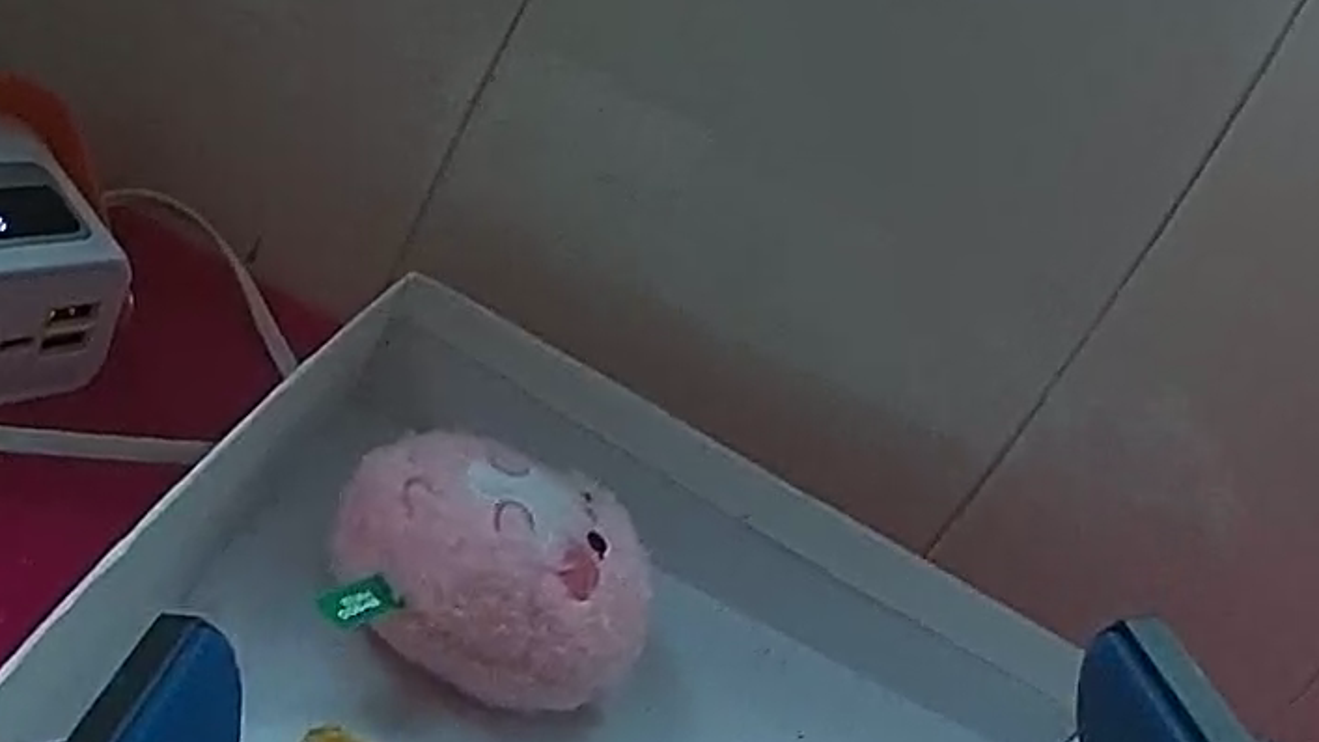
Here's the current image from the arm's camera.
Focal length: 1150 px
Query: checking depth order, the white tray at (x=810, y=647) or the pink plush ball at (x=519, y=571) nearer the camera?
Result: The pink plush ball.
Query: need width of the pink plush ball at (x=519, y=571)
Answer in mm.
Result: 70 millimeters.
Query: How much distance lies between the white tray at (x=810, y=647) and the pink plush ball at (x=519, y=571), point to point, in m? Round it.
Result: 0.13 meters.
